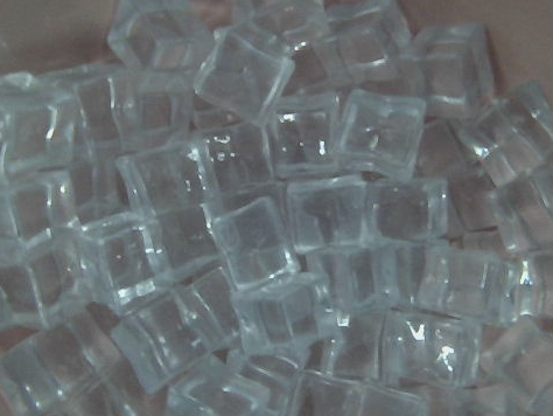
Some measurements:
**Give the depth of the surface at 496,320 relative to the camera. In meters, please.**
The surface at 496,320 sits about 0.180 m away.

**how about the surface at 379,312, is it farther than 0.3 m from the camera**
No

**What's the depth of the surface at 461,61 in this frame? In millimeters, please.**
Roughly 181 mm from the viewpoint.

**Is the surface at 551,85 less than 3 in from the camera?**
No

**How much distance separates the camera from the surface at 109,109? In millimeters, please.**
Maybe 173 mm.

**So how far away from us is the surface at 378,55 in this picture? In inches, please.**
7.2 in from the camera.

